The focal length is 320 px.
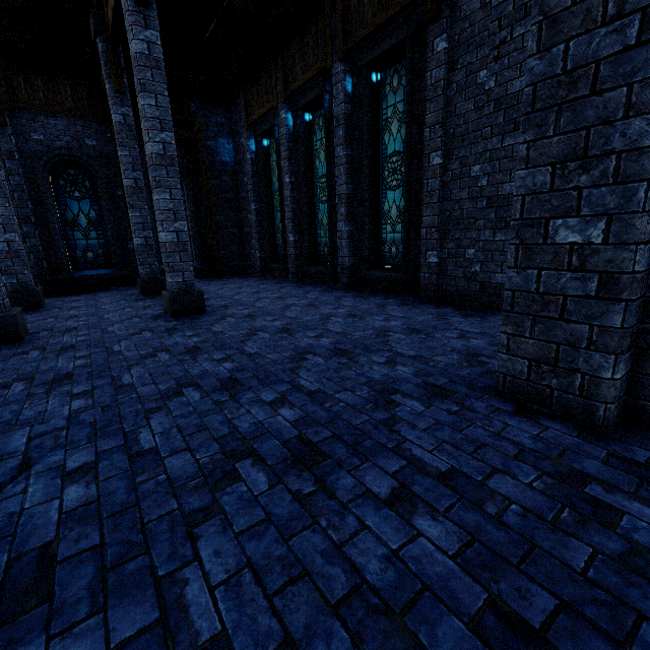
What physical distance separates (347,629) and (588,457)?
6.17 ft

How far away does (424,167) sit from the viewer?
6.79 meters

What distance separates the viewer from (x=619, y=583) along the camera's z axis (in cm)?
137

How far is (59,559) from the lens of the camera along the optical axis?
158 centimetres

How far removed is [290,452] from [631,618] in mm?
1782

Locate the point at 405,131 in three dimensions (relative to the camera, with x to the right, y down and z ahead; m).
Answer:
(1.78, -4.26, 7.16)

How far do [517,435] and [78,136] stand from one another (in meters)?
15.2

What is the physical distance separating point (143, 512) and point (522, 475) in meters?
2.25

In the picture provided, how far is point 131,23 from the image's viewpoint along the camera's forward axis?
223 inches

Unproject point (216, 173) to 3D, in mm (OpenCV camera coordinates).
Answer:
(-4685, -6577, 14078)

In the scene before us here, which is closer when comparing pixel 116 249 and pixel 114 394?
pixel 114 394

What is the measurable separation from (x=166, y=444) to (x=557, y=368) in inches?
121

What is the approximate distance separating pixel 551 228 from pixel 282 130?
34.9 feet

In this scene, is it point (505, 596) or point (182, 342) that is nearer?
point (505, 596)

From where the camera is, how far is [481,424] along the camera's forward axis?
2551 mm

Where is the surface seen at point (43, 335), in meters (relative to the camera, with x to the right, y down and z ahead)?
(-5.06, 0.19, 5.84)

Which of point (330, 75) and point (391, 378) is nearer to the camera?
point (391, 378)

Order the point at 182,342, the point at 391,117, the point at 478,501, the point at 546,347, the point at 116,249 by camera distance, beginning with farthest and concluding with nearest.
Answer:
1. the point at 116,249
2. the point at 391,117
3. the point at 182,342
4. the point at 546,347
5. the point at 478,501

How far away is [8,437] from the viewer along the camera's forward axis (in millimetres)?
2670

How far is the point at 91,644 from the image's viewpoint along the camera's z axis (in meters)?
1.24

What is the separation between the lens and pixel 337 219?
9.34 m

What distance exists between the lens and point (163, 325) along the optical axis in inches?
244

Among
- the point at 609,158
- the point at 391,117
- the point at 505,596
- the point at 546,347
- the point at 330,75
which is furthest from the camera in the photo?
the point at 330,75
